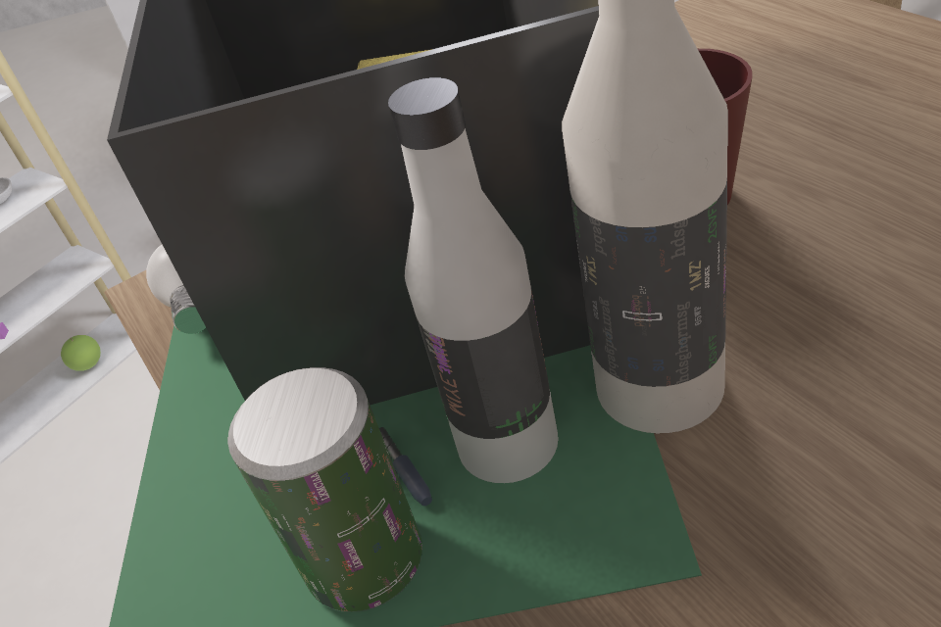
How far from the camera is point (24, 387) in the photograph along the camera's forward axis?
205.3cm

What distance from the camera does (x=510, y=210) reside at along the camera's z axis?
495mm

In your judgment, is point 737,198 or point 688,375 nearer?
point 688,375

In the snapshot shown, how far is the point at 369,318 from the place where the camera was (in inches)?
20.69

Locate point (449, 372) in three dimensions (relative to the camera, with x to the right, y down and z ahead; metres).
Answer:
(-0.011, 0.030, 0.453)

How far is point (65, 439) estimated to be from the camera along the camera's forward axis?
6.266 feet

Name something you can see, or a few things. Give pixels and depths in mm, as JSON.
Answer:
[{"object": "can", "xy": [327, 487], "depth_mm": 393}]

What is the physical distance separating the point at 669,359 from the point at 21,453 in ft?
5.922

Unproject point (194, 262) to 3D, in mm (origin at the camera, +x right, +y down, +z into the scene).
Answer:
(-147, -28, 477)

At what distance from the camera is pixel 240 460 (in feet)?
1.293

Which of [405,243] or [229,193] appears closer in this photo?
[229,193]

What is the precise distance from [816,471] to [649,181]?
0.640 ft

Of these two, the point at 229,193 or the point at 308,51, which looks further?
the point at 308,51

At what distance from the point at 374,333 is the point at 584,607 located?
198mm

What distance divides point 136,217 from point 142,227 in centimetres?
6.8

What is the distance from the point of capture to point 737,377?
0.534m

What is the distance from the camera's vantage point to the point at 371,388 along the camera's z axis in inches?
22.14

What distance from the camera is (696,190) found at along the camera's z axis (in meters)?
0.404
